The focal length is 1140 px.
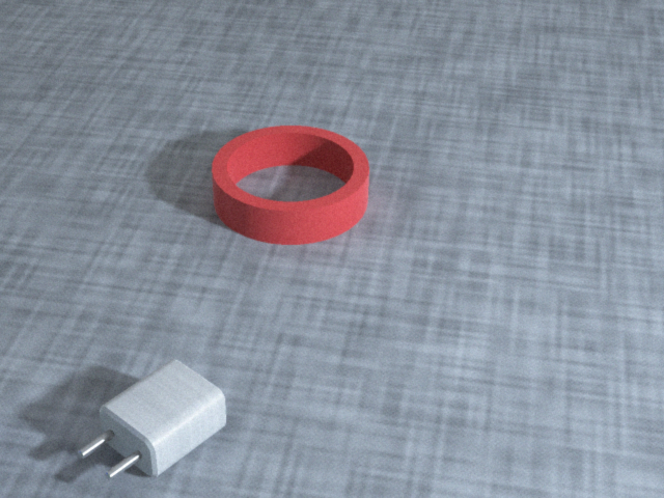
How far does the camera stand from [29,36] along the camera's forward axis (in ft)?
2.834

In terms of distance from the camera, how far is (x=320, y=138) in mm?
708

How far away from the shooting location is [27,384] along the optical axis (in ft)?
1.840

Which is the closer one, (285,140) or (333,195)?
(333,195)

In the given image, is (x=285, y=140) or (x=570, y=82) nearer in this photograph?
(x=285, y=140)

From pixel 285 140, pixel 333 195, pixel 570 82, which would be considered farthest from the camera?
pixel 570 82

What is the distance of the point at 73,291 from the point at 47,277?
0.020m

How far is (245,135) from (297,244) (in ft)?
0.299

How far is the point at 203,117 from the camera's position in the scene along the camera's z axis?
0.771 metres

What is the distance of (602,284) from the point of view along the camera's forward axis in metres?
0.632

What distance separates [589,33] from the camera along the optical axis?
88.0cm

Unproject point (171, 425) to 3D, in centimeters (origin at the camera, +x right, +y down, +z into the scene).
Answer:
(-7.2, 7.9, 50.7)

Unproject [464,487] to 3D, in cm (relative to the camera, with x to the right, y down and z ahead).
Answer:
(5.9, 10.7, 51.4)

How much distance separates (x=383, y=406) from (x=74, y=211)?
0.242 m

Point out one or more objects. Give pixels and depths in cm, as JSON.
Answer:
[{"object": "charger", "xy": [160, 419], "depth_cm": 50.9}]

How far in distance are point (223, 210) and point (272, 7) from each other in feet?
0.975

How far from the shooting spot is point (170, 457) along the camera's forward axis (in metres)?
0.511

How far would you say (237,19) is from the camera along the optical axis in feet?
2.928
